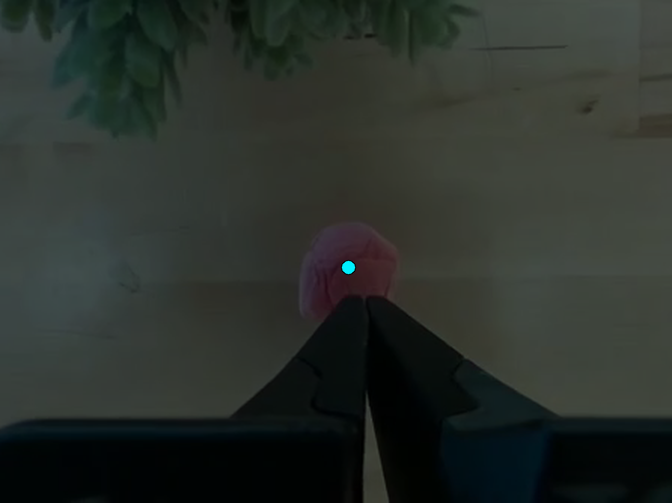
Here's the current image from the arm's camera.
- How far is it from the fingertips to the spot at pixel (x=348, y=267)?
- ~0.031 metres
